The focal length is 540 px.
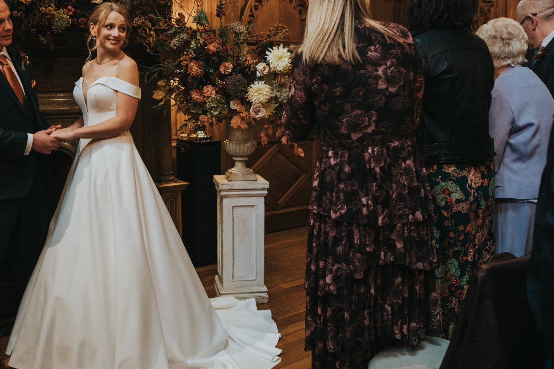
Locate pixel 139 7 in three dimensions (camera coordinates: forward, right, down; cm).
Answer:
(360, -95, -122)

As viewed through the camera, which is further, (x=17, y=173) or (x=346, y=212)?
(x=17, y=173)

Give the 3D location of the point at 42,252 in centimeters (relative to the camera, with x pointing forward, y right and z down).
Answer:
(282, -125, 36)

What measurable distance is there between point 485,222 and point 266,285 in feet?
7.15

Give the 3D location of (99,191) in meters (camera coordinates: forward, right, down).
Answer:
(2.68, -0.90, 0.03)

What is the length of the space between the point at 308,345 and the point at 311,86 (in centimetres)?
95

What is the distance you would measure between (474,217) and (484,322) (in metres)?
0.88

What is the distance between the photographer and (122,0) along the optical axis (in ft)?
11.4

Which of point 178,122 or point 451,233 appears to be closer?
point 451,233

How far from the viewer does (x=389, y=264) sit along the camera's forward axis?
1917mm

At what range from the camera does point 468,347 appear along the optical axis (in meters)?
1.33

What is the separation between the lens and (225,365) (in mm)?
2814

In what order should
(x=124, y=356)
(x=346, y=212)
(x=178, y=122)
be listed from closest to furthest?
(x=346, y=212) < (x=124, y=356) < (x=178, y=122)

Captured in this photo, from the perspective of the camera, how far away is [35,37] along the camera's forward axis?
3.32m

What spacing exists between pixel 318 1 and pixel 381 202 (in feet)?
2.36

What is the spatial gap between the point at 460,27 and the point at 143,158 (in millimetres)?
2696

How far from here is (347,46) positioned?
1789 millimetres

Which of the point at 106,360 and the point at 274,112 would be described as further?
the point at 274,112

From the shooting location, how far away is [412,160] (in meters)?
1.91

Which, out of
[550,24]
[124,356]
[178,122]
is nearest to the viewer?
[124,356]

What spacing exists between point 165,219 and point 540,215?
6.73ft

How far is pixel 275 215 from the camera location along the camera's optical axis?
219 inches

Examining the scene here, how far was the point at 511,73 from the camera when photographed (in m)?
2.28
